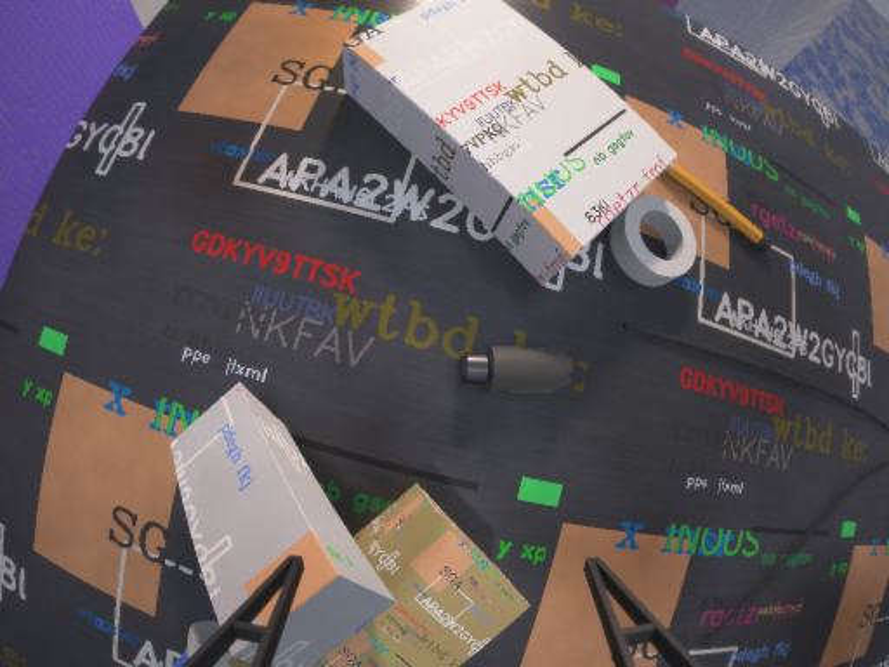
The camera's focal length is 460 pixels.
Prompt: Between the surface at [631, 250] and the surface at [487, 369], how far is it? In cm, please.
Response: 10.8

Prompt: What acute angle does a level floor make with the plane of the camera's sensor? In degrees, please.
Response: 14

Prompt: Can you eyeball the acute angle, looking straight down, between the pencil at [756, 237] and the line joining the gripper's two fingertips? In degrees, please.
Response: 29

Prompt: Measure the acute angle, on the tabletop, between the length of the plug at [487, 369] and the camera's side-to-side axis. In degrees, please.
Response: 0

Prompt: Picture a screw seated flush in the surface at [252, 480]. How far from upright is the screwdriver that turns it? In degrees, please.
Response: 44

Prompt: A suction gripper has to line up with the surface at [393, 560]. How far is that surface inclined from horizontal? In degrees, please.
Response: 0

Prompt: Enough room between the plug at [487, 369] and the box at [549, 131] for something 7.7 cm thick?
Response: No

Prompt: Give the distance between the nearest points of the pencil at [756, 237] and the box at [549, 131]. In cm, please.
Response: 2.2

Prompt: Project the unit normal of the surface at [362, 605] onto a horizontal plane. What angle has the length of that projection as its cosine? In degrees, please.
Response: 44

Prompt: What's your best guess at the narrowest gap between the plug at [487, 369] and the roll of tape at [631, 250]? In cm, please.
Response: 7.1

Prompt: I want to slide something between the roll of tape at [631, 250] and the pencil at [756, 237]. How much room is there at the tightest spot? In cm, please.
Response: 3.4

